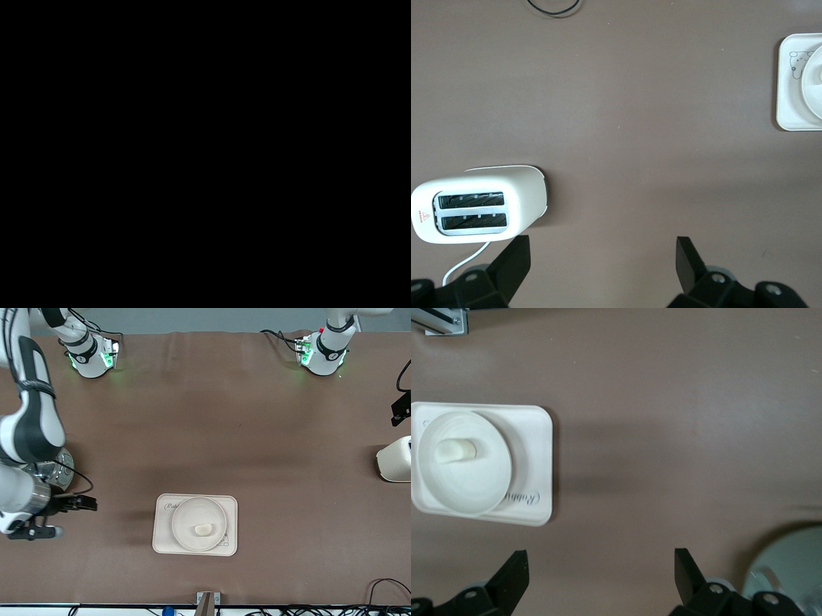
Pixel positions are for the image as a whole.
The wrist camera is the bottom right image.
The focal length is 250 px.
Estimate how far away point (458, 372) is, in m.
0.46
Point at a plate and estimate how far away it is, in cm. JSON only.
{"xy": [482, 487], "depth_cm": 48.6}
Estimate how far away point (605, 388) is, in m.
0.42
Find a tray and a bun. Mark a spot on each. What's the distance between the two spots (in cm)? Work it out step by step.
Tray: at (533, 469), depth ≈ 46.0 cm
Bun: at (455, 451), depth ≈ 44.0 cm
Difference across the image ≈ 13.7 cm
Depth difference = 46.0 − 44.0 = 2.0 cm
Distance = √(difference across the image² + depth difference²) = √(13.7² + 2.0²) = 13.8 cm
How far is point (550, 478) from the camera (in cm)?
45.6
